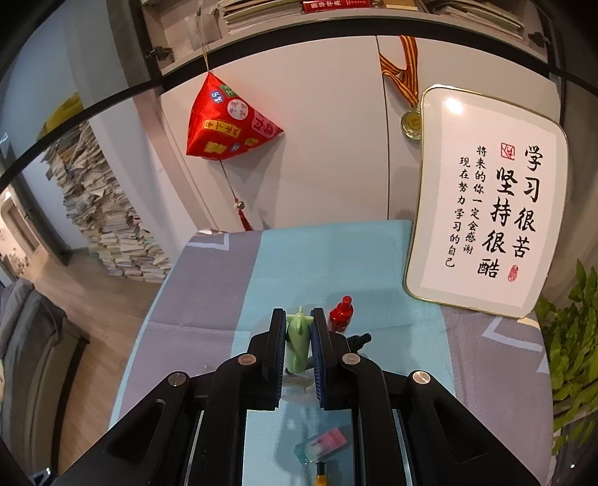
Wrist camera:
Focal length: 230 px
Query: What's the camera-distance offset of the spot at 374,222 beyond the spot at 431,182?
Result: Around 16.0cm, I think.
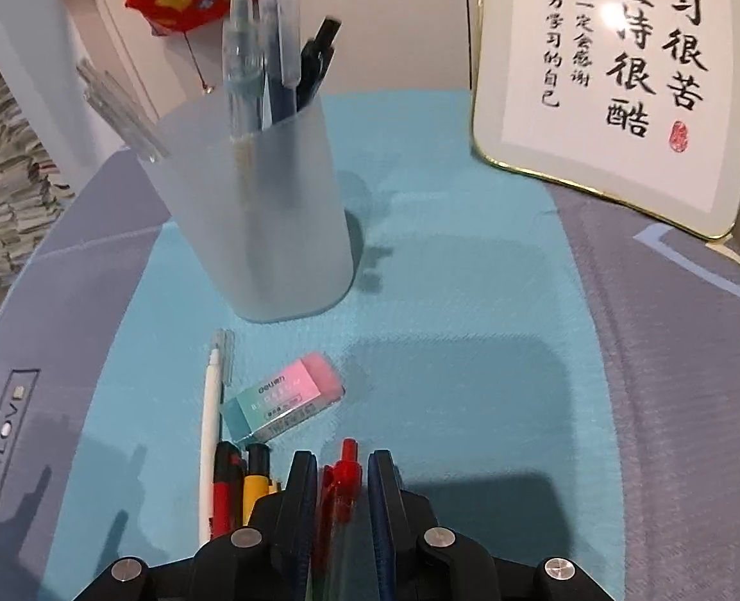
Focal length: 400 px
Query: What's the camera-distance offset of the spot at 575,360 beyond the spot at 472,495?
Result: Around 2.9cm, I think.
